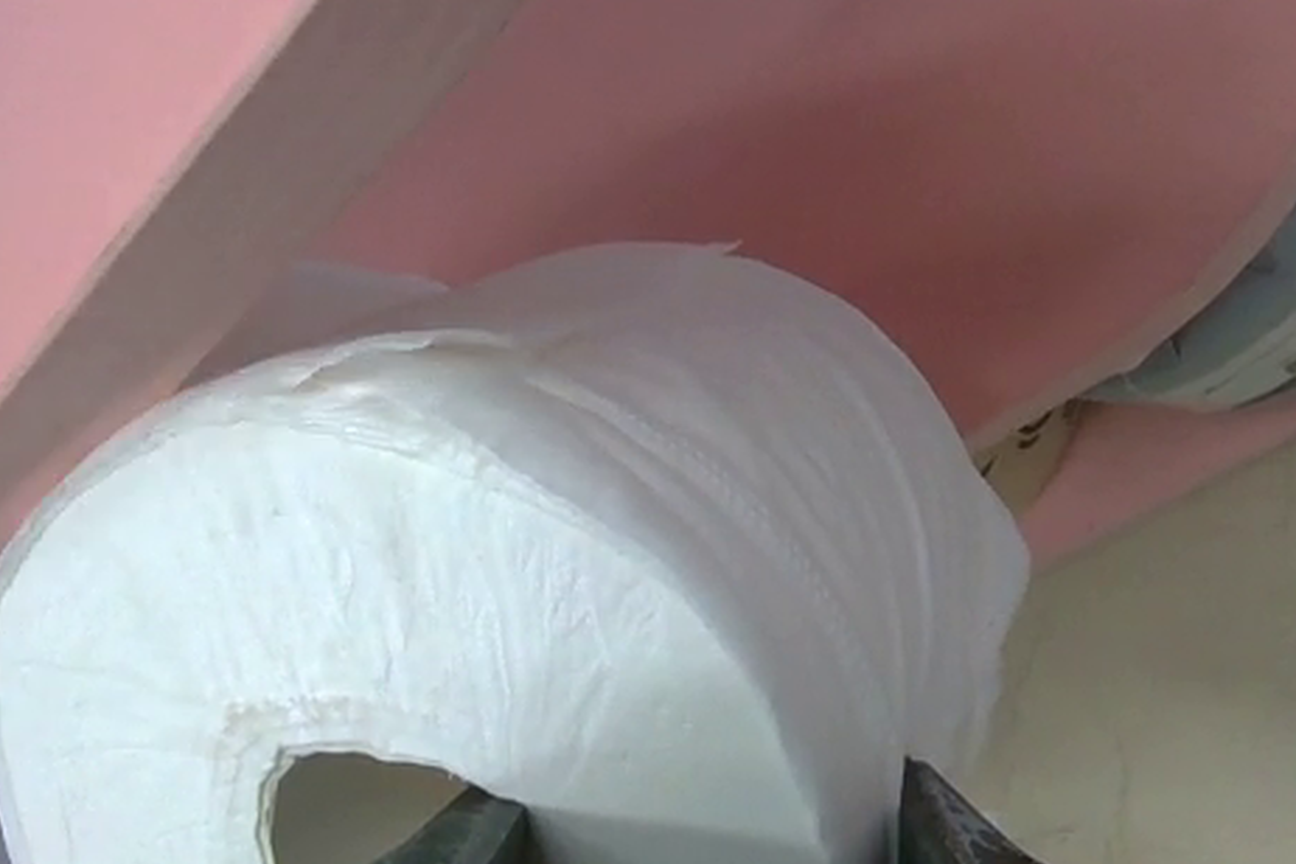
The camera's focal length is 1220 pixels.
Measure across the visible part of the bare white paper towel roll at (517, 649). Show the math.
Real size ≈ 9.2 cm
Opposite edges: (55, 494), (898, 777)
Apparent size = √((898 - 55)² + (777 - 494)²) = 889 px
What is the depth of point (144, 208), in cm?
10.1
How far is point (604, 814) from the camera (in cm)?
11.6
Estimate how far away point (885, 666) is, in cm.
13.4
